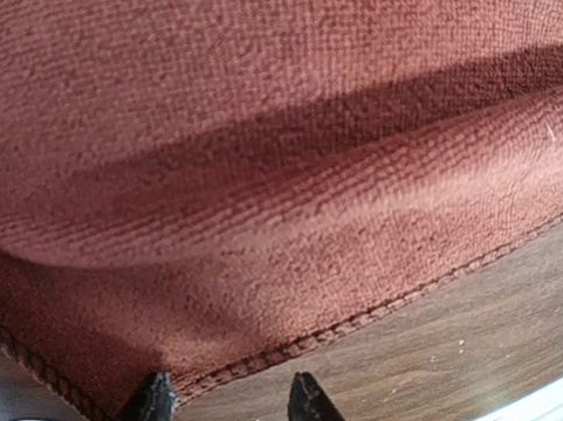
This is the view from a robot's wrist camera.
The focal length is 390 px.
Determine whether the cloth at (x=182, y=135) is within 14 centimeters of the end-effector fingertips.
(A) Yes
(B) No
A

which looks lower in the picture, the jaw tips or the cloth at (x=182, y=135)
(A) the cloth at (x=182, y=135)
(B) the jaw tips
B

